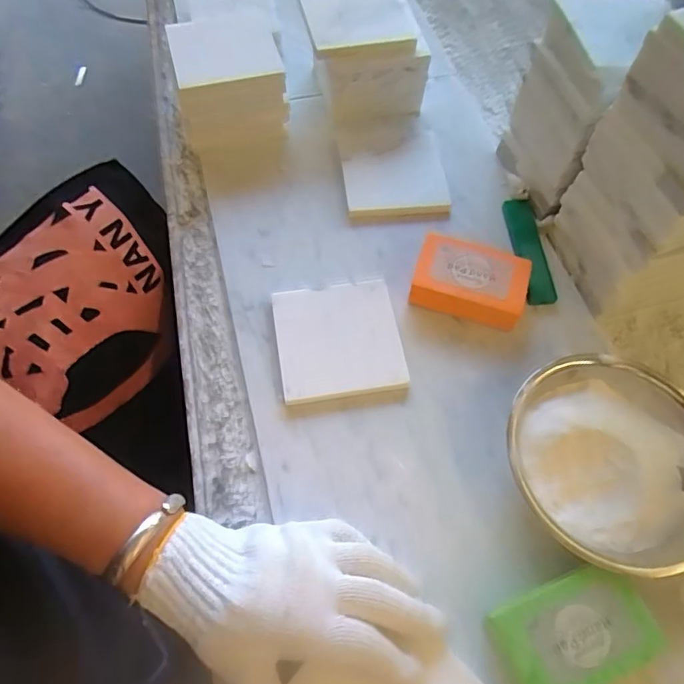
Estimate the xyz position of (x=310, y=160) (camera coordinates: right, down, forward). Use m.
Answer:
(-0.035, -0.200, 0.567)

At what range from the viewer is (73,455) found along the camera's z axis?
0.310 m

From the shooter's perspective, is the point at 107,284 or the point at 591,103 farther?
the point at 107,284

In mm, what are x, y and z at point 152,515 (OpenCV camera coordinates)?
(-115, 105, 313)

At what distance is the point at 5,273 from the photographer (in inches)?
17.18

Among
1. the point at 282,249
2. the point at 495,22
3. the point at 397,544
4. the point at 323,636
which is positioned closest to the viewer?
the point at 323,636

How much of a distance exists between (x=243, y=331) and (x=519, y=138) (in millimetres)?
321

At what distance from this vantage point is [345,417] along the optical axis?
408mm

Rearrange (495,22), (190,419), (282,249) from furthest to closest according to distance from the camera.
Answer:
(495,22), (282,249), (190,419)

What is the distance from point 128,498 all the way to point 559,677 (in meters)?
0.278

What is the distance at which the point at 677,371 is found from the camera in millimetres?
441

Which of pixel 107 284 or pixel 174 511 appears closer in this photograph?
pixel 174 511

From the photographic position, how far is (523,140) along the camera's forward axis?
0.492m

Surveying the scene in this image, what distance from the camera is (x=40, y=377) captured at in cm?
42.3

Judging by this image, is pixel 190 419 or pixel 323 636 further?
pixel 190 419

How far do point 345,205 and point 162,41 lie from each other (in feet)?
1.216

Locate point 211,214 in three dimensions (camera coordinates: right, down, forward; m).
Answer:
(-0.130, -0.127, 0.513)

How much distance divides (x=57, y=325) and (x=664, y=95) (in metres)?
0.474

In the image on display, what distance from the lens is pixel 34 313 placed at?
16.81 inches

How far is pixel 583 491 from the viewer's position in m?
0.361

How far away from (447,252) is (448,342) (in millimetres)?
78

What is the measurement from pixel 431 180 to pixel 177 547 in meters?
0.396

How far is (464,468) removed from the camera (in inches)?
15.04
